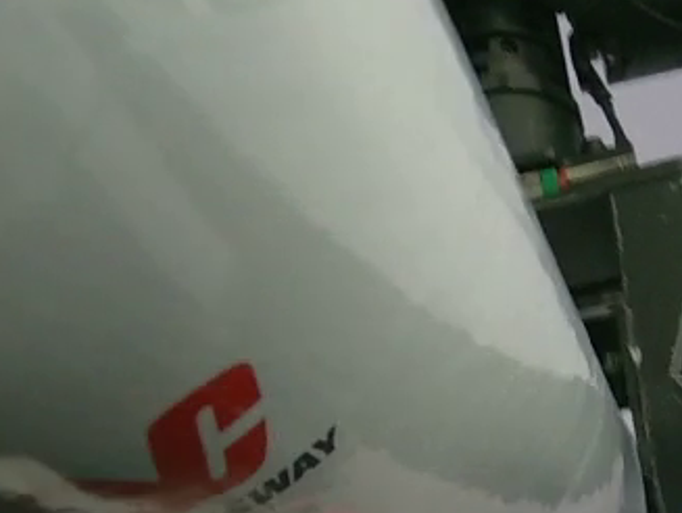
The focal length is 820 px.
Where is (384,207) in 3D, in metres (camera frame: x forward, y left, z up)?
(0.068, -0.004, 0.004)

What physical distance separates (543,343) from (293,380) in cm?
4.4

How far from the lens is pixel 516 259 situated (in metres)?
0.093

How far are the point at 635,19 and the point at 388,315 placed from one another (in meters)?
0.209

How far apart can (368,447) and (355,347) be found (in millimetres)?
13

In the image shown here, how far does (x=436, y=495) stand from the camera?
8.9 cm

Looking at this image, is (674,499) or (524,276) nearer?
(524,276)

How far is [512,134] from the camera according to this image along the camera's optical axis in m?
0.234

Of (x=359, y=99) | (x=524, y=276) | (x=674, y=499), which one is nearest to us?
(x=359, y=99)

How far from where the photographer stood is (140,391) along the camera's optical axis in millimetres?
62

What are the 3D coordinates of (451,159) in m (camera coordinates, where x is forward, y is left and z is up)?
(0.078, -0.011, 0.009)

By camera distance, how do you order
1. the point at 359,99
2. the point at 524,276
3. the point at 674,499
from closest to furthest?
1. the point at 359,99
2. the point at 524,276
3. the point at 674,499

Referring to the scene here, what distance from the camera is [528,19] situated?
0.835ft

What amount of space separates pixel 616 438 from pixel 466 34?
152 mm

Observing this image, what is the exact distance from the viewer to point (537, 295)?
0.326 ft

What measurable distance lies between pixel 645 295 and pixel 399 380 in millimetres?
114

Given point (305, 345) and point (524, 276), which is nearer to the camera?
point (305, 345)

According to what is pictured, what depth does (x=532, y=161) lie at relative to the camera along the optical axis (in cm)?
22.4

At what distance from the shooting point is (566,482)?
114 mm

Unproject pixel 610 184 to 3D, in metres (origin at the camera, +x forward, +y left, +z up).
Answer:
(0.188, -0.063, 0.017)

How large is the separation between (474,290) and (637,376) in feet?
0.322

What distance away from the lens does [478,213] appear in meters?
0.083
